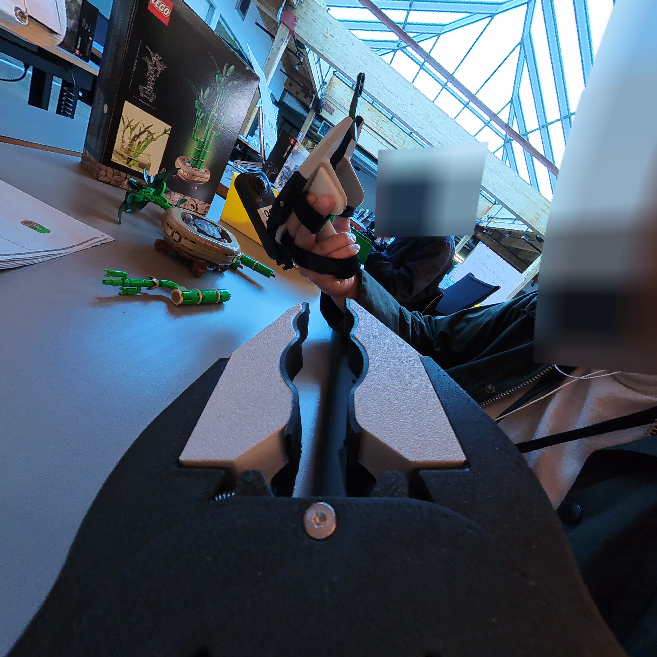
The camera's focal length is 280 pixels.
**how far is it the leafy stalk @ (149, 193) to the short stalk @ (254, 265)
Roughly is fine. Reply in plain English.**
The straight-line distance between the leafy stalk @ (149, 193) and the short stalk @ (254, 265) is 17 cm.

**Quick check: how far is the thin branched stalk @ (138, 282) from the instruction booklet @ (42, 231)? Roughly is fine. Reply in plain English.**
A straight line from the thin branched stalk @ (138, 282) to the instruction booklet @ (42, 231) would be 10 cm long.

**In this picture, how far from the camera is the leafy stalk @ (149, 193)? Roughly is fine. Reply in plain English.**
The distance from the camera to the leafy stalk @ (149, 193) is 38 cm.

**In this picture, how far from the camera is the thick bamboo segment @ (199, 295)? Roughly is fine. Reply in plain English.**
The thick bamboo segment @ (199, 295) lies at roughly 30 cm from the camera.

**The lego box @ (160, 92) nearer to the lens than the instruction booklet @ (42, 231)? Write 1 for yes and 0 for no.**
0

